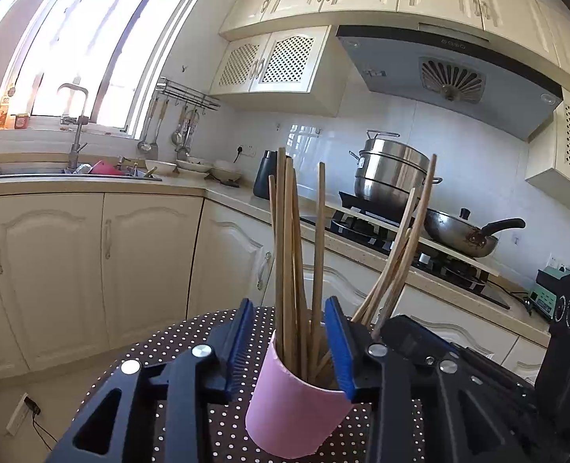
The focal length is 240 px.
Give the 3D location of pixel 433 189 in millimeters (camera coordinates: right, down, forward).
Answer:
(659, -195, 921)

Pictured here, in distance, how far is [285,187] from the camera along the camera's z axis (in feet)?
0.548

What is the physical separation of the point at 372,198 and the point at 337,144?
0.505 metres

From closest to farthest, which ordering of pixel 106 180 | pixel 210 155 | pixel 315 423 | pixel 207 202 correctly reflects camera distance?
pixel 315 423 → pixel 106 180 → pixel 207 202 → pixel 210 155

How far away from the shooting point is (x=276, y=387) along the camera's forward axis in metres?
0.130

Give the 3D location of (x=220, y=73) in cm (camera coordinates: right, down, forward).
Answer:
(-38.9, -95.7, 119.9)

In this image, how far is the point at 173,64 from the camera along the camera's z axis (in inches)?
38.80

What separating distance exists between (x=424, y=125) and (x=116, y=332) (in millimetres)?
1587

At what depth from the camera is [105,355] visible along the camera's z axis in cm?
67.0

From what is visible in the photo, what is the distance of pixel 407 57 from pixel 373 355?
3.204ft

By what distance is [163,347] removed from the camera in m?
0.230

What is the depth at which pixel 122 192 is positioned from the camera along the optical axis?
62.3cm

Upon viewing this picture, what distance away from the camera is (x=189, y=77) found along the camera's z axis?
1100 millimetres

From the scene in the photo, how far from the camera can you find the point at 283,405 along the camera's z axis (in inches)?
5.05

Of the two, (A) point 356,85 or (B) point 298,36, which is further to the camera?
(A) point 356,85

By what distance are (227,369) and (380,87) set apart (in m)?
1.251

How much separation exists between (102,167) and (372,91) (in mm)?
1266

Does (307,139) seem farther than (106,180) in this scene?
Yes

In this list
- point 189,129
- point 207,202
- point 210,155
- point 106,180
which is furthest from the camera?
point 210,155

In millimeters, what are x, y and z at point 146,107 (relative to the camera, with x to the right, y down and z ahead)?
(-720, -654, 991)

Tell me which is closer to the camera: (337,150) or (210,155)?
(337,150)

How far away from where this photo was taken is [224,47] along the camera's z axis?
1167 mm

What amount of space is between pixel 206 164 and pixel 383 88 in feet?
3.302
